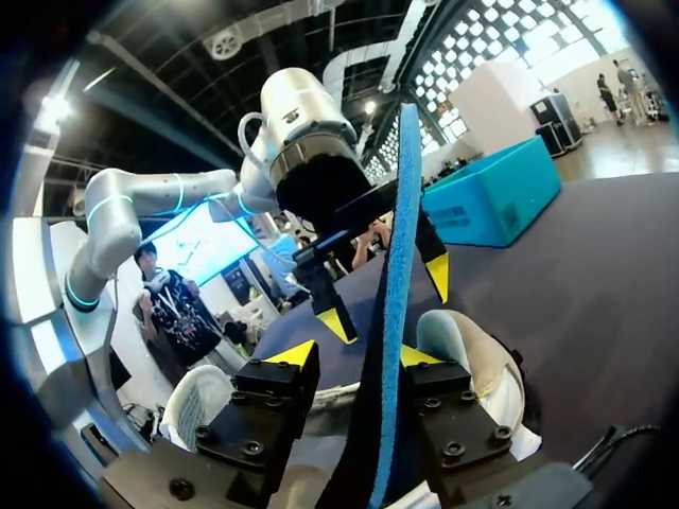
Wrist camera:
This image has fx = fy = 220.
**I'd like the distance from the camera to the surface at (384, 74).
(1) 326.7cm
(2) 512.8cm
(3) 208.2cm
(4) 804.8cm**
2

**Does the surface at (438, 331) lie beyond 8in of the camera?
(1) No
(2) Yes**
1

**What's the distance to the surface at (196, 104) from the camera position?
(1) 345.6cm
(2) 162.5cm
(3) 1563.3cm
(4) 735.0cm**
1

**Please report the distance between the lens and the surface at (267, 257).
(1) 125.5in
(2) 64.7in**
1

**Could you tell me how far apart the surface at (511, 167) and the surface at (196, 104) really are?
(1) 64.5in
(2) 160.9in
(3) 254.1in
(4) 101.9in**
3

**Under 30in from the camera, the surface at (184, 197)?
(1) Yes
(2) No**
1

